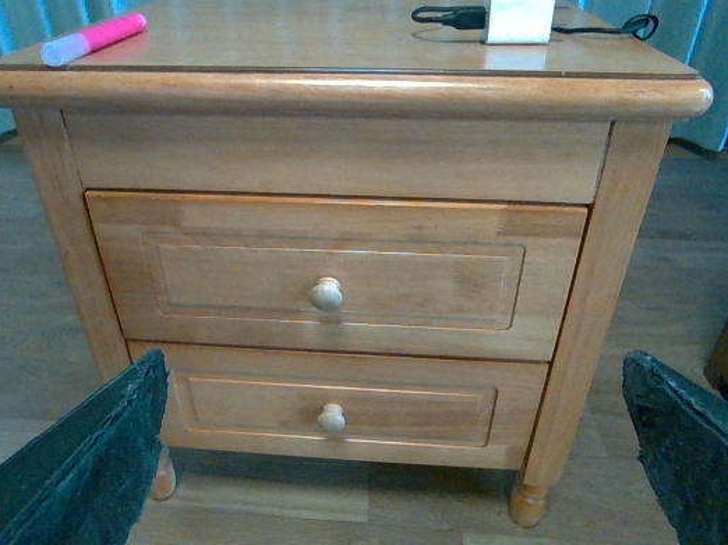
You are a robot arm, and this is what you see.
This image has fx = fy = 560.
Physically, the drawer located at x=420, y=278 is about 37.1 cm in length.
Measured from the camera, the pink marker is 39.1 cm away.
Straight-line distance, the drawer located at x=420, y=278 to the white charger block located at x=520, y=13: 21.0 cm.
